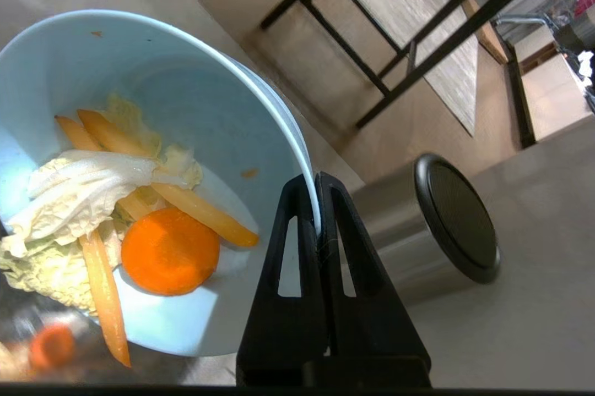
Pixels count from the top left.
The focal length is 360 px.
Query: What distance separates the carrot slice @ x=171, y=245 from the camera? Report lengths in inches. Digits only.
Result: 6.3
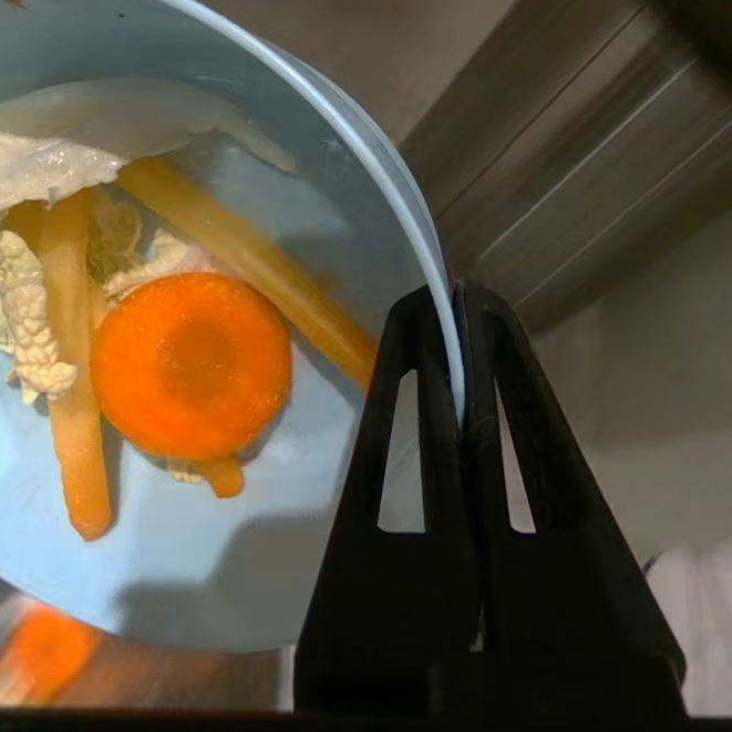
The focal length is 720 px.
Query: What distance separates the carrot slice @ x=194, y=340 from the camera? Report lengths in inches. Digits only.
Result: 6.4
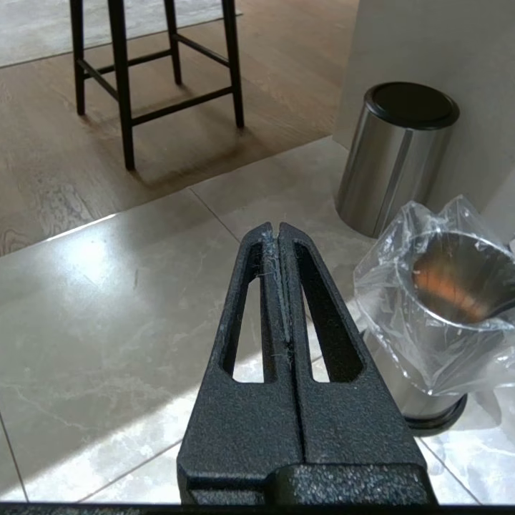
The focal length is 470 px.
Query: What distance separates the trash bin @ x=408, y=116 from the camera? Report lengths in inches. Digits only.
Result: 38.6
